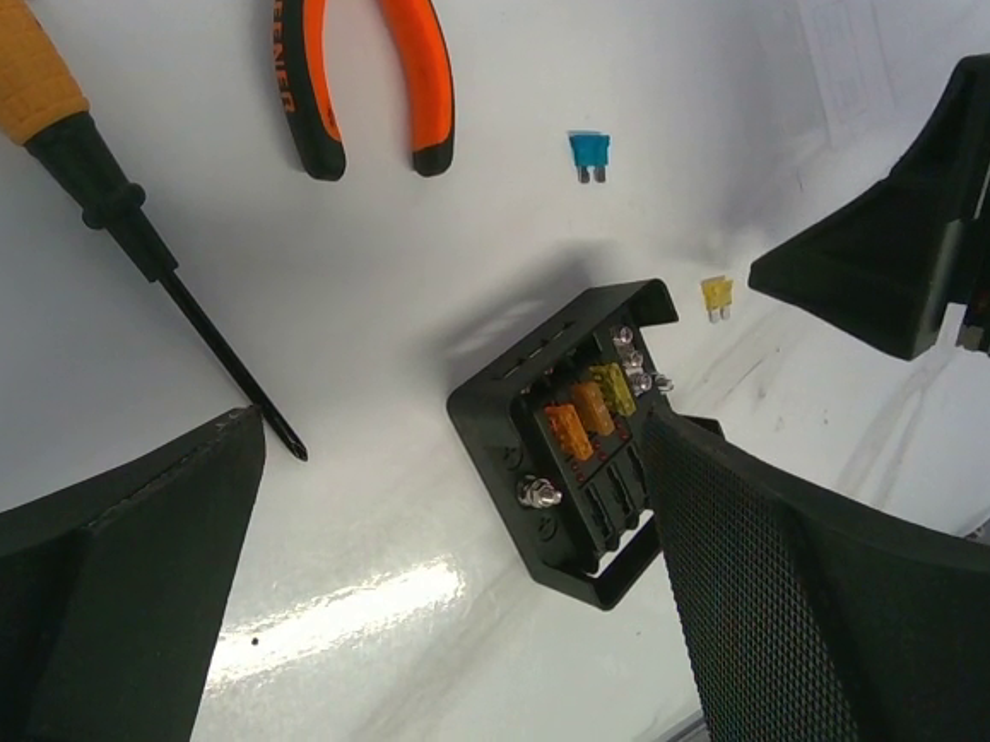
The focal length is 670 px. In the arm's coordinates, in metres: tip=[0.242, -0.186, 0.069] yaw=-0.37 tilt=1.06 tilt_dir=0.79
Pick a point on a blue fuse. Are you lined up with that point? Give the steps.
Blue fuse: at (590, 144)
Where the gripper would land, going straight down: (313, 403)
Offset right in the picture ≈ 0.114 m
Offset up in the picture ≈ 0.098 m
Picture right, in the arm's axes = (cos(yaw), sin(yaw)) = (cos(-0.37), sin(-0.37)) = (0.932, -0.362)
Picture up, in the arm's axes = (-sin(yaw), cos(yaw)) = (0.362, 0.932)
Move = offset right × picture right + offset up × picture up = 0.114 × (0.932, -0.362) + 0.098 × (0.362, 0.932) = (0.142, 0.050) m
New position = tip + move = (0.242, -0.186) + (0.142, 0.050) = (0.384, -0.136) m
Distance to move = √(0.142² + 0.050²) = 0.151 m
Lined up (within 0.02 m)? 0.151 ≥ 0.02, so no
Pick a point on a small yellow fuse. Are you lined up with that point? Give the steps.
Small yellow fuse: at (718, 288)
Where the gripper would land, going straight down: (313, 403)
Offset right in the picture ≈ 0.201 m
Offset up in the picture ≈ 0.047 m
Picture right, in the arm's axes = (cos(yaw), sin(yaw)) = (cos(-0.37), sin(-0.37)) = (0.932, -0.362)
Picture up, in the arm's axes = (-sin(yaw), cos(yaw)) = (0.362, 0.932)
Move = offset right × picture right + offset up × picture up = 0.201 × (0.932, -0.362) + 0.047 × (0.362, 0.932) = (0.204, -0.029) m
New position = tip + move = (0.242, -0.186) + (0.204, -0.029) = (0.446, -0.215) m
Distance to move = √(0.204² + (-0.029)²) = 0.206 m
Lined up (within 0.02 m)? 0.206 ≥ 0.02, so no
